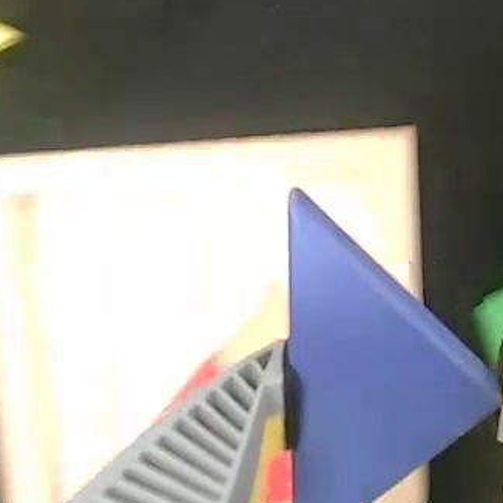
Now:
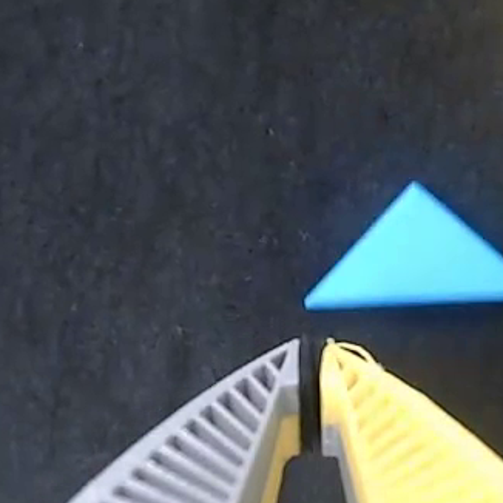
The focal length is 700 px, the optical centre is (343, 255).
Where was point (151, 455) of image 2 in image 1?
on the gripper
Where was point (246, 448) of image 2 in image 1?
on the gripper
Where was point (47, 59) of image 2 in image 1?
out of view
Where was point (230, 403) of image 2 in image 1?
on the gripper
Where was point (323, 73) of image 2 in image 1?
out of view
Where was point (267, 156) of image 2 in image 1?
out of view
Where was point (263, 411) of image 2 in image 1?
on the gripper
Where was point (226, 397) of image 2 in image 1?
on the gripper
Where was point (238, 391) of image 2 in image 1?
on the gripper
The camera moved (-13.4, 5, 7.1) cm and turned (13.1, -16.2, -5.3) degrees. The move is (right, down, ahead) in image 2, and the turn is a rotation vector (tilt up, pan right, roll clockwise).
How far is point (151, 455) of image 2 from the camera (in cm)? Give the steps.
Match in image 1: it moves with the camera, so can't triangulate
Depth by eye: about 9.7 cm
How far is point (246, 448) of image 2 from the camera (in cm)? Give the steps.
Match in image 1: it moves with the camera, so can't triangulate
Depth by eye: about 10.3 cm
